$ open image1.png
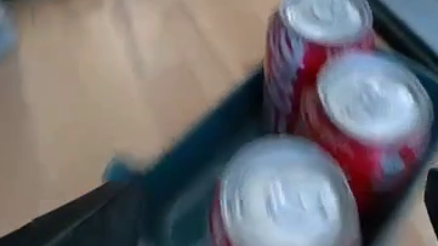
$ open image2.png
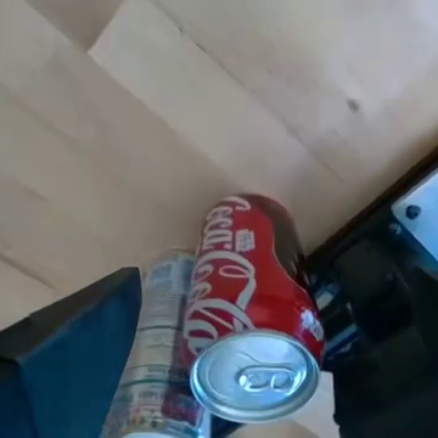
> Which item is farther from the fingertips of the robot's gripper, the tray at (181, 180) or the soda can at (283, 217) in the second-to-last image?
the tray
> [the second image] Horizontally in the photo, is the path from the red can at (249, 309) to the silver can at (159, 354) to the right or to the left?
left
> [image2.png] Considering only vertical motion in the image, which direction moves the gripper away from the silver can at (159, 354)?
up
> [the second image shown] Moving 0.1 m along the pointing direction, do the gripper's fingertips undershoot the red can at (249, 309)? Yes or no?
no
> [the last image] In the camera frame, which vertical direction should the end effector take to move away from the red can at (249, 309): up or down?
up
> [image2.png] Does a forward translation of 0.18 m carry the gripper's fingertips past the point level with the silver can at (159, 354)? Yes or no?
yes
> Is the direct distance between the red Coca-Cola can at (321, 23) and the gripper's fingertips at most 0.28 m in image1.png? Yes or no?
yes
